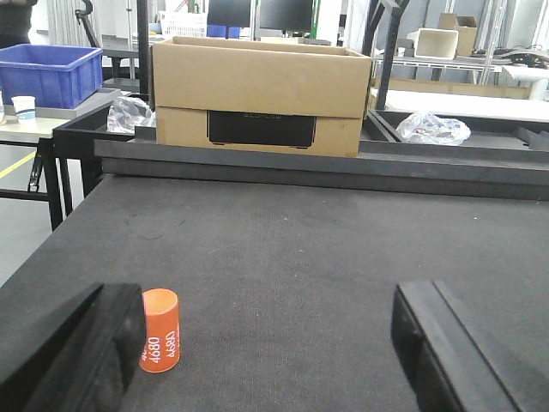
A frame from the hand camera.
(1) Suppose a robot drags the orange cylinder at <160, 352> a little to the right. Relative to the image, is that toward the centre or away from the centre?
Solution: toward the centre
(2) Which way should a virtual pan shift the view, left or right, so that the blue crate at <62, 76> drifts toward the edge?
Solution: right
